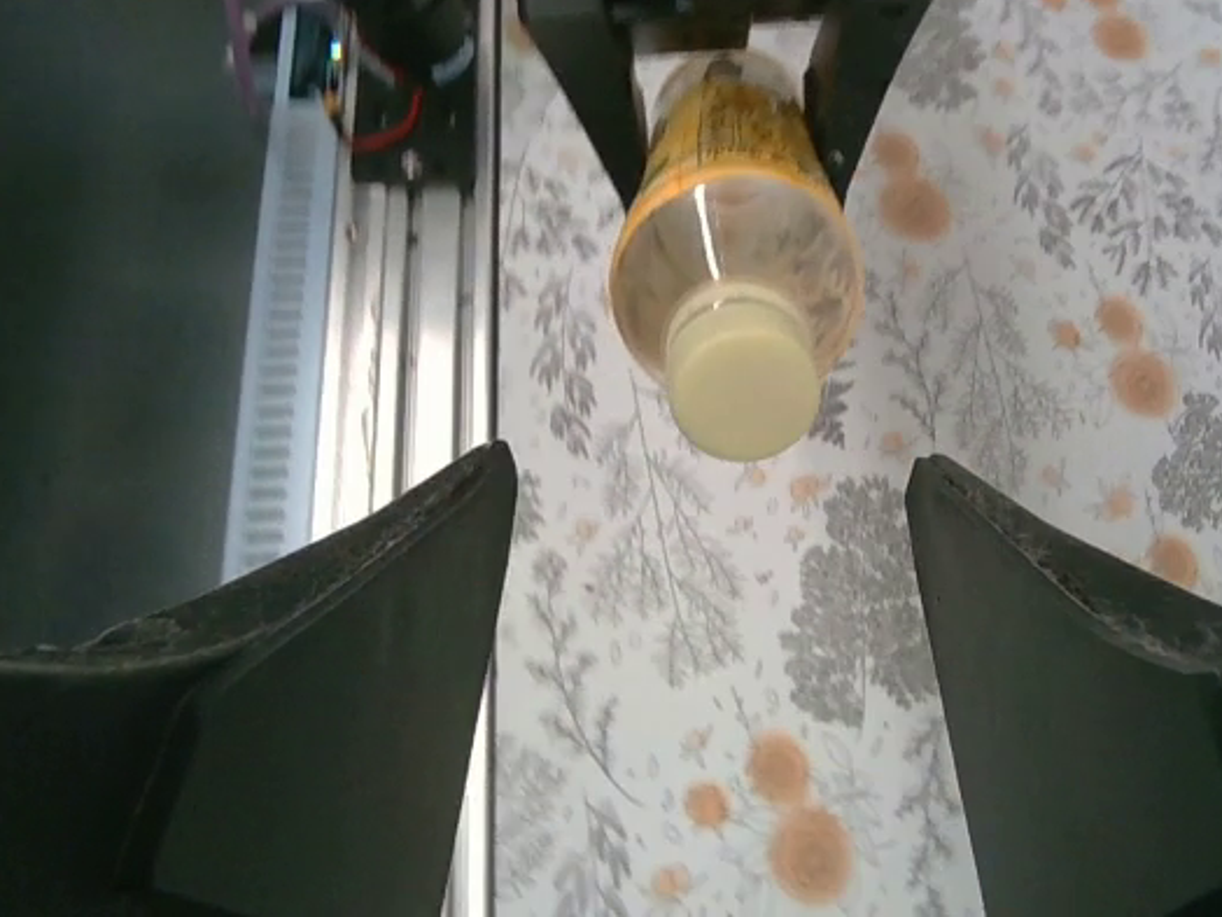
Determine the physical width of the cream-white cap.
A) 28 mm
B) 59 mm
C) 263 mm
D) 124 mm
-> A
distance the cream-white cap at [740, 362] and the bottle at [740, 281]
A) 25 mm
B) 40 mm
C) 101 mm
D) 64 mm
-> A
